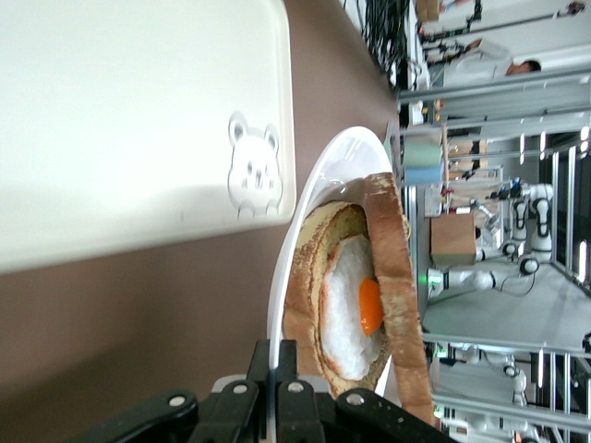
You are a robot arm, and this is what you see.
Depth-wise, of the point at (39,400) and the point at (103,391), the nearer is the point at (39,400).
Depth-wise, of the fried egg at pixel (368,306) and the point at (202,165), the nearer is the fried egg at pixel (368,306).
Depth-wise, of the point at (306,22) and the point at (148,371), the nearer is the point at (148,371).
